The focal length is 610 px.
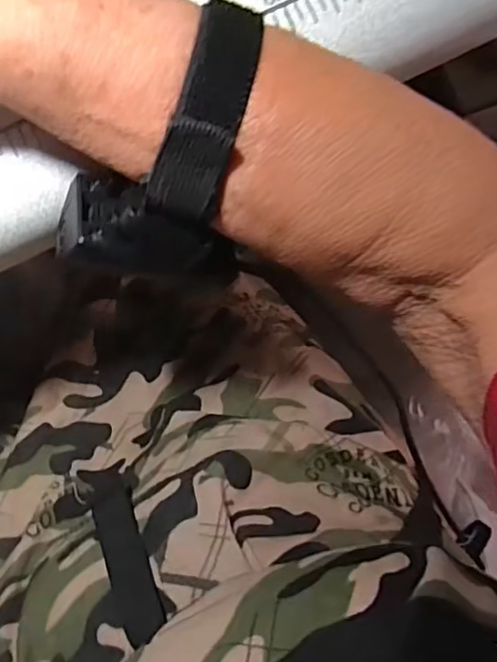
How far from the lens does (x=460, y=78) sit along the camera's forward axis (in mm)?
560

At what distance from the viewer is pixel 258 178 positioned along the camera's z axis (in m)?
0.20

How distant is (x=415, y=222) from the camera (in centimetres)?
21.3

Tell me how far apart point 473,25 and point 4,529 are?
1.205ft

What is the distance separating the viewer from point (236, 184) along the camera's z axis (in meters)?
0.20

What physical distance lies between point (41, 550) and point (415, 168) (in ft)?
0.95

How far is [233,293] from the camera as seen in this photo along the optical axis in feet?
1.57

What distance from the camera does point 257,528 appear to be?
1.096 ft

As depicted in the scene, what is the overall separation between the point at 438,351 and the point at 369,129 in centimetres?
9.5

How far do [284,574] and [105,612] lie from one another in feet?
0.33

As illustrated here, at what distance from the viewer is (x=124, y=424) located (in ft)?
1.44

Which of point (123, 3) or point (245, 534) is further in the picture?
point (245, 534)

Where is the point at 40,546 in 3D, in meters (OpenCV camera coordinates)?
(-0.126, 0.130, 0.347)

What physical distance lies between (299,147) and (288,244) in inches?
1.35

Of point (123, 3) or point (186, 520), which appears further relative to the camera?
point (186, 520)

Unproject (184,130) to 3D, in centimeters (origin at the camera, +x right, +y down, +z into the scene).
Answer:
(-2.0, -5.9, 18.0)

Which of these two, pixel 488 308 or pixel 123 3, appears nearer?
pixel 123 3

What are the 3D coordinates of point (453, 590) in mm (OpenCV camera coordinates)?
(72, 94, 227)

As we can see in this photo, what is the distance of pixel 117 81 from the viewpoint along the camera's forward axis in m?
0.18

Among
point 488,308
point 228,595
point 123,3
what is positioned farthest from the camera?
point 228,595

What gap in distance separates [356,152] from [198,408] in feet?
0.83

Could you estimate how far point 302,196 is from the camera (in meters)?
0.20

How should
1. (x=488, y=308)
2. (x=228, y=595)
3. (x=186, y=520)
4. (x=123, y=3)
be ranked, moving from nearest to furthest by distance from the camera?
(x=123, y=3), (x=488, y=308), (x=228, y=595), (x=186, y=520)
